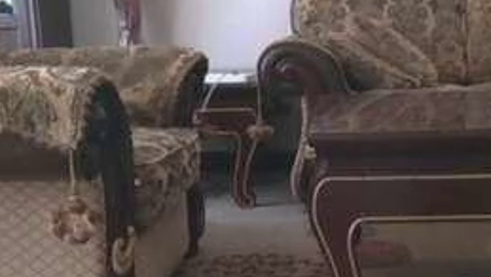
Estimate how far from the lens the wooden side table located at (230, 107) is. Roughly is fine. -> 2908 mm, roughly.
